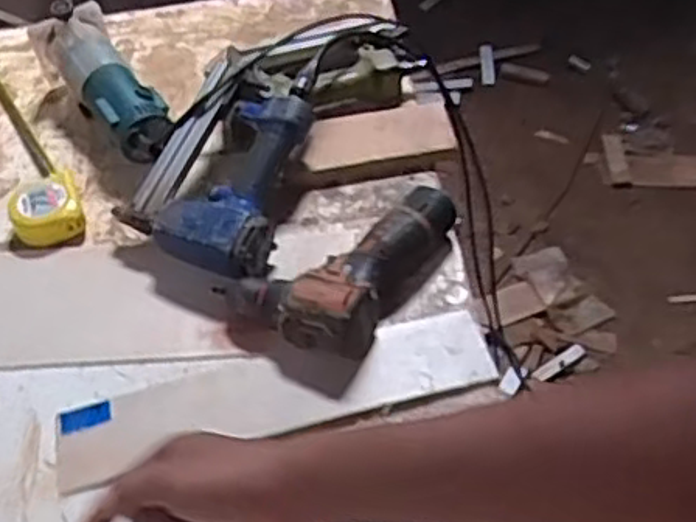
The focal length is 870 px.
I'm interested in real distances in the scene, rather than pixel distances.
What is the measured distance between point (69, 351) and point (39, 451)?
0.101 m

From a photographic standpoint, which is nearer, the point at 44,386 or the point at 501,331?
the point at 44,386

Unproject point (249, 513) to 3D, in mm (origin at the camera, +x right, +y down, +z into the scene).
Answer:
(-57, 146, 502)

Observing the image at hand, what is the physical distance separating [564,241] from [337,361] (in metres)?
1.213

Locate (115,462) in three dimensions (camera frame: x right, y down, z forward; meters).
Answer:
(-0.190, 0.164, 0.706)

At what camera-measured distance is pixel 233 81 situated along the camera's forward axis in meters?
0.906

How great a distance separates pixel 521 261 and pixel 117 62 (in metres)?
1.061

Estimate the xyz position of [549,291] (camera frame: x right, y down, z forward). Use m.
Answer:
(0.405, 0.061, 1.761)

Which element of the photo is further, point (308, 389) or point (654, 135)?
point (654, 135)

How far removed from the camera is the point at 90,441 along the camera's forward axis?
722mm

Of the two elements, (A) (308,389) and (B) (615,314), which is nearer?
(A) (308,389)

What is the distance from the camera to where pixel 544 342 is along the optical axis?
65.63 inches

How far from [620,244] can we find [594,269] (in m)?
0.092

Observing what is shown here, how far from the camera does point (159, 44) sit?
1.104 metres

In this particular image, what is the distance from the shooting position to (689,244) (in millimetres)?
1819

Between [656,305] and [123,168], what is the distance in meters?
1.182

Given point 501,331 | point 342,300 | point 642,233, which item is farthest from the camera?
point 642,233

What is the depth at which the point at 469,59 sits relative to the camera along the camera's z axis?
2.225 m

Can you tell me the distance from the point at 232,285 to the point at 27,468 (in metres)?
0.235

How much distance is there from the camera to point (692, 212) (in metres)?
1.886

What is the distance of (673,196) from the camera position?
1928 millimetres

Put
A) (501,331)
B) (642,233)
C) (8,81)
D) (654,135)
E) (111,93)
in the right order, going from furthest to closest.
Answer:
(654,135) > (642,233) > (501,331) > (8,81) > (111,93)

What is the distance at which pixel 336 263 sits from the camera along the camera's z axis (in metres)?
0.798
